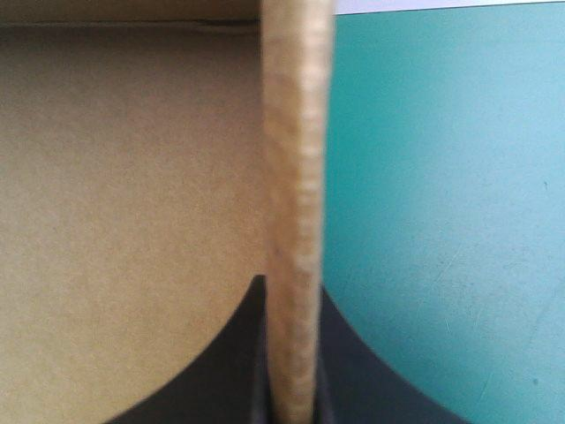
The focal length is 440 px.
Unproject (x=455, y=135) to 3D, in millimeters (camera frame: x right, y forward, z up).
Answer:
(184, 463, 59)

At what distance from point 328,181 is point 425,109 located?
134mm

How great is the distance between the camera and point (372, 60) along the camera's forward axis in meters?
0.551

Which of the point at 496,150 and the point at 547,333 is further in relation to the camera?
the point at 496,150

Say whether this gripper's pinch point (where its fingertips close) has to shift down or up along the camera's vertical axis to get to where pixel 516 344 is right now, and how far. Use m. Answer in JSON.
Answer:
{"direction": "down", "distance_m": 0.094}

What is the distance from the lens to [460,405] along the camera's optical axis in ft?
1.195

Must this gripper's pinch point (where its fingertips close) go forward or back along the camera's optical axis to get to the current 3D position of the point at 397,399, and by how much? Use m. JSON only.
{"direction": "back", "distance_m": 0.057}

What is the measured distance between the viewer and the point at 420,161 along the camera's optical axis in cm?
46.8

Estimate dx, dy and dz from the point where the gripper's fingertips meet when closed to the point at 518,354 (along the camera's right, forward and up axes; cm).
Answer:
(19.3, 23.9, -10.2)

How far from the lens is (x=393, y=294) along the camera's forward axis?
42.2cm

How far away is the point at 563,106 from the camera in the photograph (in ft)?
1.409

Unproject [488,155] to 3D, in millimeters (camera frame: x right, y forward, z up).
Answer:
(207, 440, 37)

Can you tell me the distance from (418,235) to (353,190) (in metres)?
0.088

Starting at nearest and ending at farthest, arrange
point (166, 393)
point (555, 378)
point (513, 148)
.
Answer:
point (166, 393), point (555, 378), point (513, 148)

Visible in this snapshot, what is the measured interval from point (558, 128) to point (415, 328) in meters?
0.236

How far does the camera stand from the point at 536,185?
41.0 centimetres

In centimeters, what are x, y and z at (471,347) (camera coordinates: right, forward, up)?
(16.3, 37.7, -13.4)

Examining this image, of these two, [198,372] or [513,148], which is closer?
[198,372]

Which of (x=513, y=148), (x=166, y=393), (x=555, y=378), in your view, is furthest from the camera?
(x=513, y=148)

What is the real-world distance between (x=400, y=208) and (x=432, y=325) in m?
0.119

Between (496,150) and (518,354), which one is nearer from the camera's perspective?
(518,354)

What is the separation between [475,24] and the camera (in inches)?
20.12

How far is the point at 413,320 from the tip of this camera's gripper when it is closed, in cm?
32.0

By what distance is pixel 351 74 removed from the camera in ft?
1.822

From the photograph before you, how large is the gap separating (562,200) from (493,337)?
139 millimetres

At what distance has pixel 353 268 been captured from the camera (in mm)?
449

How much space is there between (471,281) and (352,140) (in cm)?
20.2
